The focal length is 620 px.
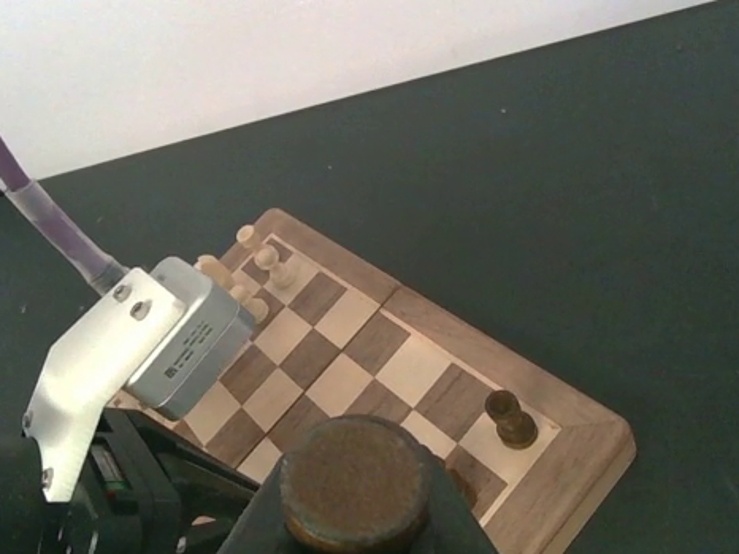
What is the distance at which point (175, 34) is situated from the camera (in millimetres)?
550

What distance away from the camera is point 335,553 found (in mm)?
61

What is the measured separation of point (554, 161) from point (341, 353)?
7.24 inches

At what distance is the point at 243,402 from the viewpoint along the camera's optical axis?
14.02 inches

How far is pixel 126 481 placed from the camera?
0.600 feet

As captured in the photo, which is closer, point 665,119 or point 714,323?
point 714,323

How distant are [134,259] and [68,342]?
0.366 meters

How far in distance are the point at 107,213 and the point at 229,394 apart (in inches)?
13.00

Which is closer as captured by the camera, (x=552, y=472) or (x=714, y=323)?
(x=552, y=472)

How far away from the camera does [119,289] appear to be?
197mm

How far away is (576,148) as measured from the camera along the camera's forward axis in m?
0.397

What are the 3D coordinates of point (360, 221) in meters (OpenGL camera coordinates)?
(-0.007, 0.039, -0.440)

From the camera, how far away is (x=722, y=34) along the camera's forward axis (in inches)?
15.96

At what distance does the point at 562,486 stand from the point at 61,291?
47.7 cm

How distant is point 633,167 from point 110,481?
32.5cm

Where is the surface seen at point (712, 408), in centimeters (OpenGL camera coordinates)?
(14.9, -5.7, -27.8)

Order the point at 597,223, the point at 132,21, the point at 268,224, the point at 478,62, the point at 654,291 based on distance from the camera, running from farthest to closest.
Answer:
the point at 132,21 → the point at 478,62 → the point at 268,224 → the point at 597,223 → the point at 654,291

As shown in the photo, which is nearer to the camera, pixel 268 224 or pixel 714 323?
pixel 714 323

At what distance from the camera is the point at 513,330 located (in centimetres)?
34.0

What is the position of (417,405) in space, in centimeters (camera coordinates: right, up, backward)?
(2.3, -6.3, -30.9)

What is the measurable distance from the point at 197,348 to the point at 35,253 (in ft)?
1.732

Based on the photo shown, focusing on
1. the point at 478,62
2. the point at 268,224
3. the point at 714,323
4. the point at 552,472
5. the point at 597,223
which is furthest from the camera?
the point at 478,62

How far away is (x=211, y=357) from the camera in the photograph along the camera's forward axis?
0.190m
